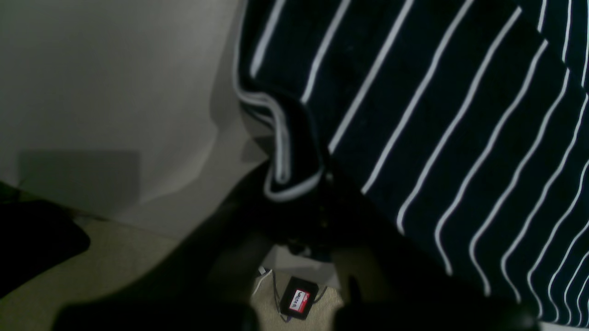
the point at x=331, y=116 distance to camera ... 118 mm
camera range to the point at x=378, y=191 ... 129 mm
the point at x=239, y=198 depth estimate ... 77 mm
